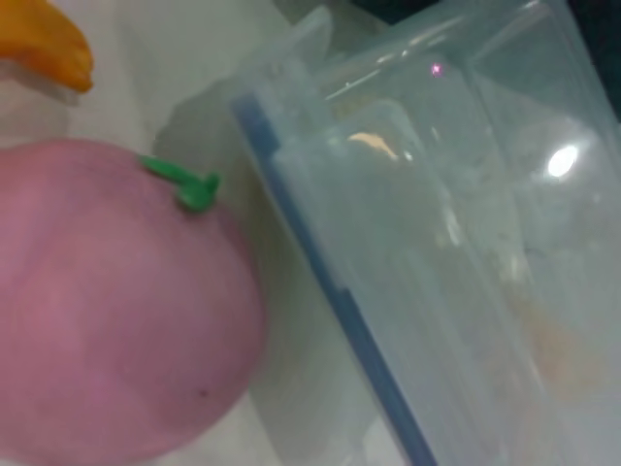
Looking at the spot at x=10, y=174 and the spot at x=207, y=448, the one further back is the spot at x=207, y=448.
Looking at the spot at x=50, y=408 and the spot at x=283, y=332, the one further back is the spot at x=283, y=332.
Looking at the spot at x=323, y=370 and the spot at x=6, y=231, the one further back is the spot at x=323, y=370.
